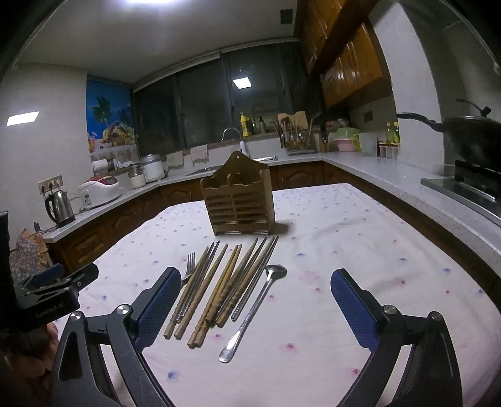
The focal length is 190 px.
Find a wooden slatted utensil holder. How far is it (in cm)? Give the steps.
Pixel: (240, 203)
Edges: (232, 153), (241, 233)
Size in the image = √((241 − 232)² + (233 − 153)²) = 81 px
Real size ≈ 19.3 cm
Distance = focal length × real size ÷ size in the image = 190 × 19.3 ÷ 81 = 45.3 cm
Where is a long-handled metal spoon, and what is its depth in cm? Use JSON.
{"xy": [254, 308], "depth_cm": 22.4}
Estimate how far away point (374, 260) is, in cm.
25.6
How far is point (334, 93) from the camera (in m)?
1.391
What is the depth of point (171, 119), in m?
2.076
